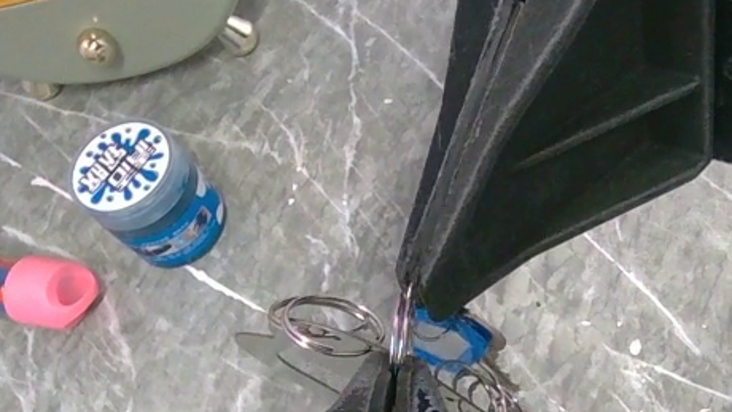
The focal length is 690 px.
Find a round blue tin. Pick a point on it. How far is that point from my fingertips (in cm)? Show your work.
Where the fingertips would meet: pixel (399, 366), depth: about 14.9 cm
Round blue tin: pixel (145, 193), depth: about 37.0 cm
Ahead = object depth - fingertip depth = 37.0 - 14.9 = 22.1 cm
Right of the fingertips: about -14.7 cm
Down from the fingertips: about -6.8 cm
Straight-line distance = sqrt(ahead^2 + right^2 + down^2) = sqrt(22.1^2 + (-14.7)^2 + (-6.8)^2) = 27.4 cm
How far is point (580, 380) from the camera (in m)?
0.363
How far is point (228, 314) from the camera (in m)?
0.412
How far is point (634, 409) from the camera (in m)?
0.353
